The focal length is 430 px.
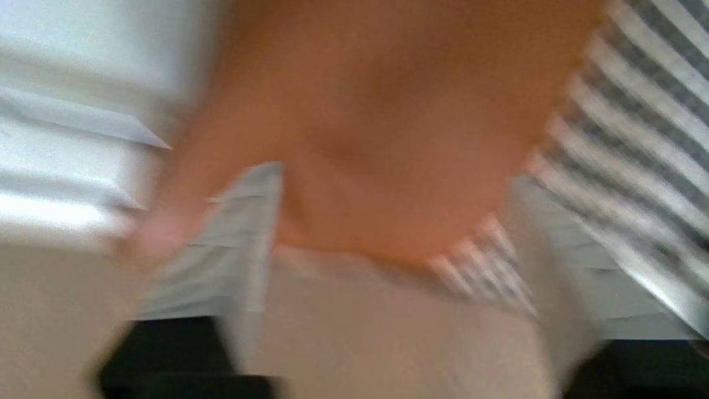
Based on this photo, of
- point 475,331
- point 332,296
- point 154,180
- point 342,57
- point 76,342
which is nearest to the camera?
point 342,57

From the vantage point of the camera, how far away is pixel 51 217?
0.247 meters

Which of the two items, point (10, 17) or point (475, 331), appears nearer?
point (10, 17)

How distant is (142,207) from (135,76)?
80 millimetres

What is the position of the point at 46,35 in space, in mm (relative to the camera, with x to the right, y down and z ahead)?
(-161, -86, 219)

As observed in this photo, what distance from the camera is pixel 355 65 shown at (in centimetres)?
20.9

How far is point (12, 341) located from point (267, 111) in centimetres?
27.3

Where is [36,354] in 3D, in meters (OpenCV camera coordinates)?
(-0.244, 0.119, 0.322)

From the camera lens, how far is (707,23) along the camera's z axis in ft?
0.885

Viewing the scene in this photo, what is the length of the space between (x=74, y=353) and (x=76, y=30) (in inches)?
9.87

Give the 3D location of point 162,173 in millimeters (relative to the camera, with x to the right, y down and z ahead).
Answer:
(-119, -16, 262)

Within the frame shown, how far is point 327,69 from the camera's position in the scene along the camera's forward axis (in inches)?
8.40

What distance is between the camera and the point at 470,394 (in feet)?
1.902

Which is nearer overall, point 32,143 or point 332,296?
point 32,143

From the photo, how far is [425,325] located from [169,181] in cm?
35.4

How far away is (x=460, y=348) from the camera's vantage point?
1.793 feet

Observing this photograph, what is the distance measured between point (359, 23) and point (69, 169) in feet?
0.610

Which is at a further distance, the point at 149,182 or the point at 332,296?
the point at 332,296

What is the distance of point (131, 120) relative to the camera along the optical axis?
0.252m

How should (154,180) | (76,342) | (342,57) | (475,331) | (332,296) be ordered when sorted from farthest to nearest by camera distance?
(475,331), (332,296), (76,342), (154,180), (342,57)

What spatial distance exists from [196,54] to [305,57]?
0.077 m

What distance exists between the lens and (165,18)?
24.1cm

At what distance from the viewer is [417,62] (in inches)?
8.20
